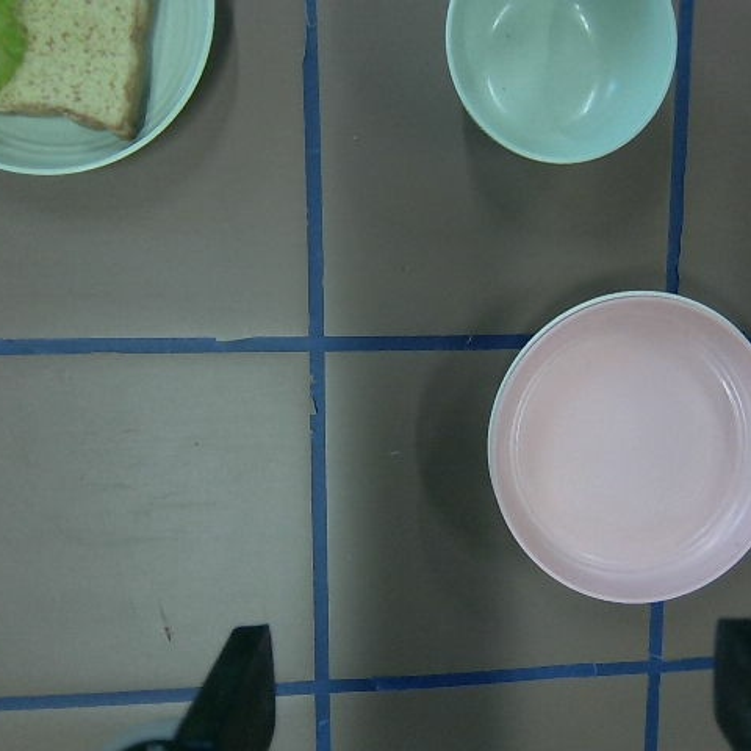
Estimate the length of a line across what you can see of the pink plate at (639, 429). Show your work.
Actual size: about 21.1 cm
Opposite edges: (637, 293), (637, 601)
Apparent size = 601 - 293 = 308 px
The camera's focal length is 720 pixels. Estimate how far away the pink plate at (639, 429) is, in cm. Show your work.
Distance = focal length * actual size / apparent size = 720 * 21.1 / 308 = 49.3 cm
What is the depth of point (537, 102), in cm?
46.9
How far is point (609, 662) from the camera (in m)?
0.531
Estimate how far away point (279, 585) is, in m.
0.497
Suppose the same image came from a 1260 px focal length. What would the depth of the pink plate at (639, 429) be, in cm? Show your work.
Distance = focal length * actual size / apparent size = 1260 * 21.1 / 308 = 86.3 cm
